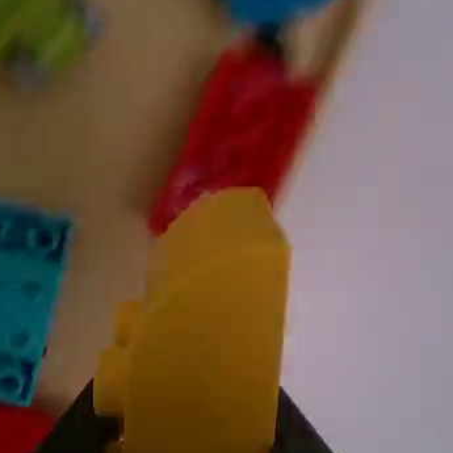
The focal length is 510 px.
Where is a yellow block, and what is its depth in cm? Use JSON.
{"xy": [189, 372], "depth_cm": 7.1}
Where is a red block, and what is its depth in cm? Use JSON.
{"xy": [254, 118], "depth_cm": 17.5}
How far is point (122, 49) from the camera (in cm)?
18.4
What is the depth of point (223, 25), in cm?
18.7
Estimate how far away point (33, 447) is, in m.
0.165
